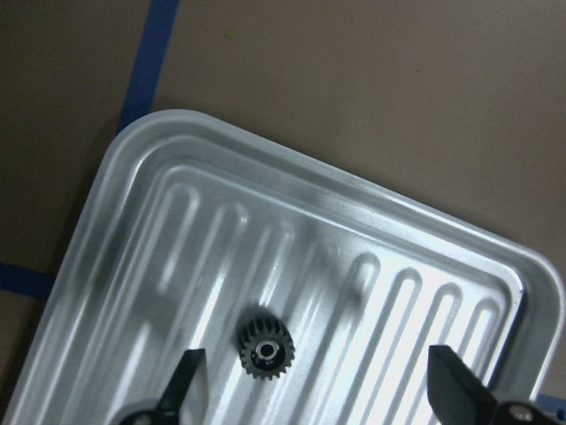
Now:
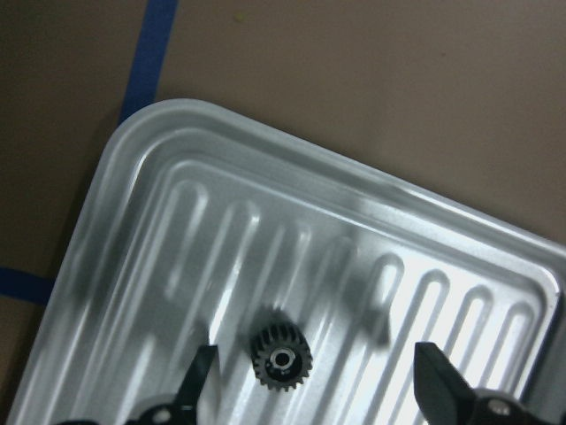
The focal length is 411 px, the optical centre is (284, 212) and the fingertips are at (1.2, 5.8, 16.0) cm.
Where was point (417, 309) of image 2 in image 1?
[392, 304]
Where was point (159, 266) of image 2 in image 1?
[153, 263]
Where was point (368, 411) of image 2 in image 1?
[346, 399]
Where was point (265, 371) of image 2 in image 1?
[251, 361]
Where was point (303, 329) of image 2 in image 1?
[287, 323]
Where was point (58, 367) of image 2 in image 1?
[57, 358]
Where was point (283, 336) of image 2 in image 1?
[268, 329]
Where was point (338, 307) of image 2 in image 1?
[319, 303]
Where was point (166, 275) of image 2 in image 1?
[160, 272]
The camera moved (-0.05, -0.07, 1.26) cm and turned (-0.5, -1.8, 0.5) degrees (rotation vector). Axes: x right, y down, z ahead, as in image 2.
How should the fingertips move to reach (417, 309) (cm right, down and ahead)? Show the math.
Same point in image 1: (392, 304)
Lens distortion: small
Corrected for the turn = (392, 304) rotated by (0.5, 1.8, -0.5) degrees = (406, 300)
Disparity in x = 406 − 417 = -11 px
Pixels from centre = 406 − 284 = 122 px
Depth = (focal length × move right − pixels from centre × move ahead) ÷ disparity = (411 × (-0.05) − 122 × 1.26) ÷ (-11) = (-20.55 − 153.72) ÷ (-11) = -174.27 ÷ (-11) = 15.8 cm
Right of the camera = (x − centre x) × depth ÷ focal length = (417 − 284) × 15.8 ÷ 411 = 5.1 cm
Down from the camera = (y − centre y) × depth ÷ focal length = (309 − 212) × 15.8 ÷ 411 = 3.7 cm
From the fingertips = (right, down, depth) − fingertips = (5.1, 3.7, 15.8) − (1.2, 5.8, 16.0) = (3.9, -2.1, -0.2) cm
Between the fingers? no
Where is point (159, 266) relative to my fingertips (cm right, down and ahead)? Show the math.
Same point in image 1: (153, 263)
Lens distortion: small
Corrected for the turn = (153, 263) rotated by (0.5, 1.8, -0.5) degrees = (168, 260)
Disparity in x = 168 − 159 = 9 px, too small to triangulate
Estimated depth ≈ 14.9 cm
Right of the camera = (x − centre x) × depth ÷ focal length = (159 − 284) × 14.9 ÷ 411 = -4.5 cm
Down from the camera = (y − centre y) × depth ÷ focal length = (266 − 212) × 14.9 ÷ 411 = 2.0 cm
From the fingertips = (right, down, depth) − fingertips = (-4.5, 2.0, 14.9) − (1.2, 5.8, 16.0) = (-5.7, -3.8, -1.1) cm
Between the fingers? no
